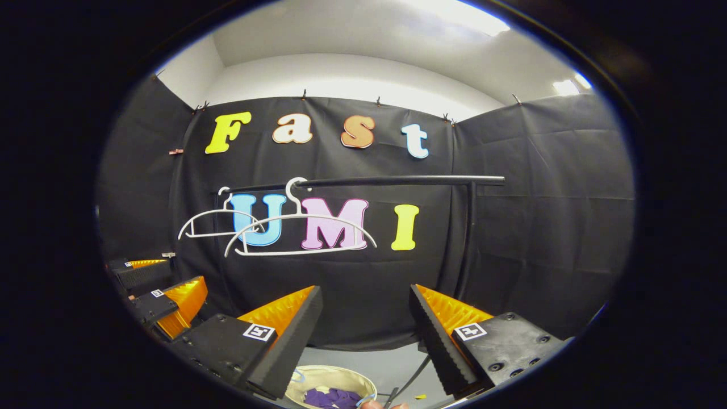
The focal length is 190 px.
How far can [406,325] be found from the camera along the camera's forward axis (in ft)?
3.248

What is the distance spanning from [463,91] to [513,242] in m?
2.025

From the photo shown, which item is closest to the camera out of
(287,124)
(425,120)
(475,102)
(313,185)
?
(313,185)

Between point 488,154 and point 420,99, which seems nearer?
point 488,154

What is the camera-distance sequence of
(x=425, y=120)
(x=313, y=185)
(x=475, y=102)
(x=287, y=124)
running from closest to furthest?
(x=313, y=185)
(x=287, y=124)
(x=425, y=120)
(x=475, y=102)

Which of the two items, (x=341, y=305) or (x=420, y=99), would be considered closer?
(x=341, y=305)

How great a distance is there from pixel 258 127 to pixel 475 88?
259.7 cm

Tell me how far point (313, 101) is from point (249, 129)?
1.416 feet

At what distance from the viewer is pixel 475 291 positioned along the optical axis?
847mm

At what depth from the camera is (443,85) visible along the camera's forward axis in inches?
56.05

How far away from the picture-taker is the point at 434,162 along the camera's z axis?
108.8 cm

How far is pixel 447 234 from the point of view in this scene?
1.103 metres

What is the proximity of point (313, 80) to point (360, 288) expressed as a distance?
169.6cm

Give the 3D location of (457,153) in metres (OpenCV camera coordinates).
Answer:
(0.675, -0.461, 1.137)

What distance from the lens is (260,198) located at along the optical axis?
822 mm

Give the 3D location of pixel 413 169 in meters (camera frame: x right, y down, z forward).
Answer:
(0.299, -0.272, 1.044)

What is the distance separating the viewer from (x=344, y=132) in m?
0.941

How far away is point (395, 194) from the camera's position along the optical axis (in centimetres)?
100.7

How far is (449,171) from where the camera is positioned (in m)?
1.122

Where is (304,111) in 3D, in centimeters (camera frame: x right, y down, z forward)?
(-35.5, -65.8, 89.5)

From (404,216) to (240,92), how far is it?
62.38 inches

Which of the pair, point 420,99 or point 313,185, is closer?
point 313,185

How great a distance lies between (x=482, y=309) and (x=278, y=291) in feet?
3.866
